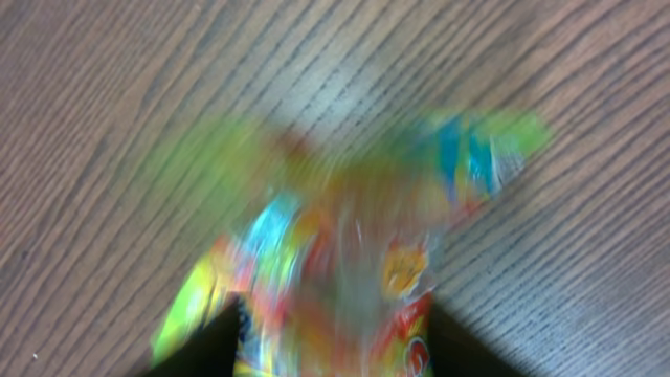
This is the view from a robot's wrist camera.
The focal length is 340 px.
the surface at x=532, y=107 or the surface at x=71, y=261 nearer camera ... the surface at x=532, y=107
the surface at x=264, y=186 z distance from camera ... 18 cm
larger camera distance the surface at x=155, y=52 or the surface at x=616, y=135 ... the surface at x=155, y=52
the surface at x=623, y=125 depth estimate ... 15 cm
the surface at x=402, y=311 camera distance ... 17 cm
